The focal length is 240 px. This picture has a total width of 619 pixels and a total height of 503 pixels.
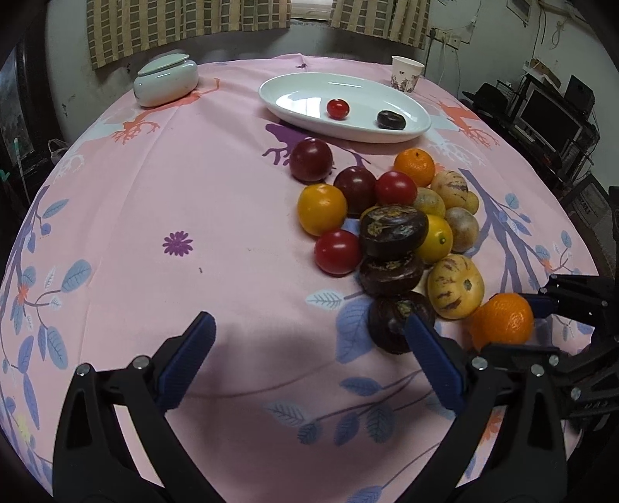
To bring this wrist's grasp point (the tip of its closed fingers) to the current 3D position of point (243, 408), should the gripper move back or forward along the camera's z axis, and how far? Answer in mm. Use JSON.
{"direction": "back", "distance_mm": 26}

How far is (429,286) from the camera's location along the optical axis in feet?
0.481

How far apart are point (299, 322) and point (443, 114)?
474 mm

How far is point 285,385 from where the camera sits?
11.5 centimetres

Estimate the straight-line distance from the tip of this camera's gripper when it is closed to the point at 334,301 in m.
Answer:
0.026

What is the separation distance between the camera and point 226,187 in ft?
0.662

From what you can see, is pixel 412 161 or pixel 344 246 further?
pixel 412 161

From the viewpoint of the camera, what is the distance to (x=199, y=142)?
241mm

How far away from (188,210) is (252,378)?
14.3 centimetres

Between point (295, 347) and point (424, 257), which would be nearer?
point (295, 347)

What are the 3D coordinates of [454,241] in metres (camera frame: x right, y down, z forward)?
(0.121, -0.003, 0.173)

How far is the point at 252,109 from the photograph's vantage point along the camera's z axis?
300 millimetres

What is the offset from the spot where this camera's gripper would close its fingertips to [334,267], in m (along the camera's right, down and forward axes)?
(0.016, -0.021, 0.019)

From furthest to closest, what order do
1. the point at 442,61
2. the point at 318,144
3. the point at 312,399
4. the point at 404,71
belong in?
the point at 442,61, the point at 404,71, the point at 318,144, the point at 312,399

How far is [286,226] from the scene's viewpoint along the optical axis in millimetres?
184

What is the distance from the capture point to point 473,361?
62mm

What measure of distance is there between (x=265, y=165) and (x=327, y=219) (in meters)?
0.105

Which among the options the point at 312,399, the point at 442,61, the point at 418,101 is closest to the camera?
the point at 312,399

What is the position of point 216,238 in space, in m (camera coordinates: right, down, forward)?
(-0.070, -0.006, 0.170)

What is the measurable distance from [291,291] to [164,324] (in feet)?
0.287

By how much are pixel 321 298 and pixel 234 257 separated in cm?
6.6

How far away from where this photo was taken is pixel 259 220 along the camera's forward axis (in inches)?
7.26

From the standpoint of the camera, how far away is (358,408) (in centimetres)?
10.9

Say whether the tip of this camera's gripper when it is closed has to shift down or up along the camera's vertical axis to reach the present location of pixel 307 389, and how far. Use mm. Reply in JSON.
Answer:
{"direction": "down", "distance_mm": 45}

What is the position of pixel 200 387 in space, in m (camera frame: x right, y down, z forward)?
(-0.062, 0.081, 0.107)

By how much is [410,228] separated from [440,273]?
0.041 m
